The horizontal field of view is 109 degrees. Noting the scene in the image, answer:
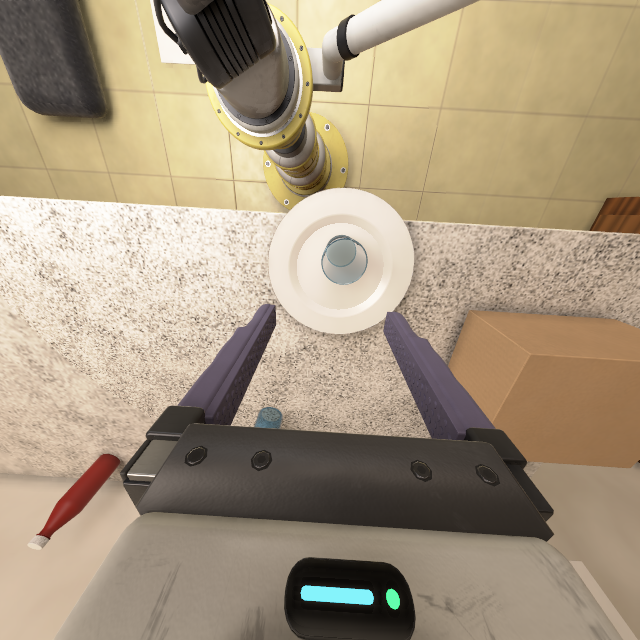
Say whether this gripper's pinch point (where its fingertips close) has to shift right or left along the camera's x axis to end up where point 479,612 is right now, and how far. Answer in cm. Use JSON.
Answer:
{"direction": "right", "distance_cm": 1.6}

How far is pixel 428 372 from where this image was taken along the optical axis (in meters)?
0.102

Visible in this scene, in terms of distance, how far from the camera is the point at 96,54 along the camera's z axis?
0.993 m

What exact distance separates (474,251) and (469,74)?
114.3cm

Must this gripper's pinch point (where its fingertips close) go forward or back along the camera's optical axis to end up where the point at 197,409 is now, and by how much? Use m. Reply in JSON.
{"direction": "back", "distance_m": 0.095}

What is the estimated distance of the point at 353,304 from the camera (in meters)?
0.478

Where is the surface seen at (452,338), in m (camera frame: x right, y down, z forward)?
(0.300, 0.042, 0.512)

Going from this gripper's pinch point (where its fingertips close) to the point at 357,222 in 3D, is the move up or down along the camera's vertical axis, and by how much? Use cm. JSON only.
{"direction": "up", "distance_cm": 17.3}

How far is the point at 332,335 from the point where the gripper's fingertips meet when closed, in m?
0.354

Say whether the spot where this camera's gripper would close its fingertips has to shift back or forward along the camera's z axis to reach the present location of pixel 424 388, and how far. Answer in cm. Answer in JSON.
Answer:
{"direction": "back", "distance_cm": 7.0}

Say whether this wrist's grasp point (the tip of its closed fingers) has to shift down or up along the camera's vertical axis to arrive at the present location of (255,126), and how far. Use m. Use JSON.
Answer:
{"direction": "up", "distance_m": 0.317}

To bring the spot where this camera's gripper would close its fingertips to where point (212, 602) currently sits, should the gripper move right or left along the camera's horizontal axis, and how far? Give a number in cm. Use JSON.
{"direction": "left", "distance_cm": 2.3}

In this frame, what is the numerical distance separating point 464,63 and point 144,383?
1.708 metres

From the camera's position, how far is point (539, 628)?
32mm

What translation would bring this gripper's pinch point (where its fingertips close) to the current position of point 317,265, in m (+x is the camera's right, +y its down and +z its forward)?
(-0.013, -0.106, 0.277)

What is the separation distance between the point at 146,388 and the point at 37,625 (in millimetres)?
580

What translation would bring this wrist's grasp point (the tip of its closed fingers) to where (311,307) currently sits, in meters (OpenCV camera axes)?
(-0.026, -0.025, 0.309)

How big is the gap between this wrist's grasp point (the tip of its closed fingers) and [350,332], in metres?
0.335

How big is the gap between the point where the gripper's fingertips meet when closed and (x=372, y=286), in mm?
315

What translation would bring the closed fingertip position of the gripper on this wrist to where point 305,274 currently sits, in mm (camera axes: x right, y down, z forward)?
(-37, -90, 285)
